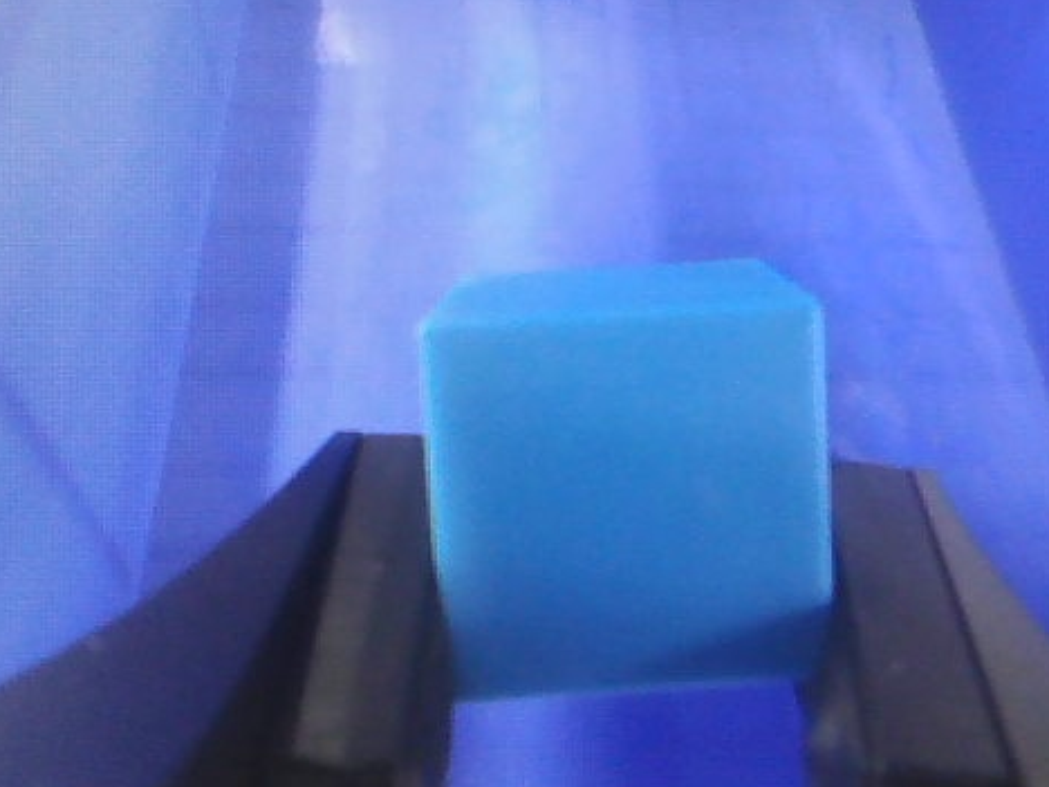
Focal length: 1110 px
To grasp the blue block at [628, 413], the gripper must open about 3.4cm.
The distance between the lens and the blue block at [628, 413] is 9.4cm.
